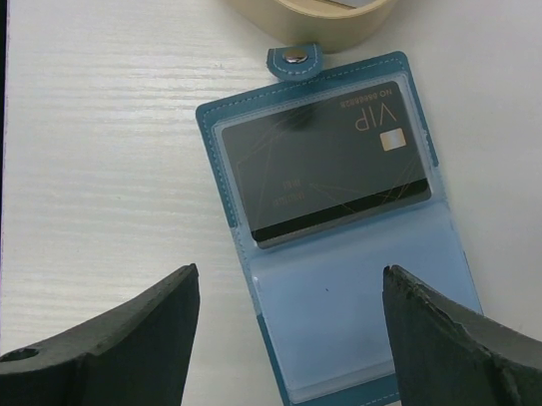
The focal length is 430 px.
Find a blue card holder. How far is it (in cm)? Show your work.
Location: (312, 272)
Edges: (300, 82), (395, 400)
Size in pixels = √((395 − 300)² + (400 − 82)²) = 332 px
Actual size ≈ 15.3 cm
Depth = focal length × actual size / size in pixels = 430 × 15.3 / 332 = 19.8 cm
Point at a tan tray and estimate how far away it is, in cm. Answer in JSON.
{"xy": [303, 19], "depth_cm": 17.8}
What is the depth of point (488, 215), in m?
0.211
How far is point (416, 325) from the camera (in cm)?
10.8
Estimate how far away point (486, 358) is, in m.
0.072
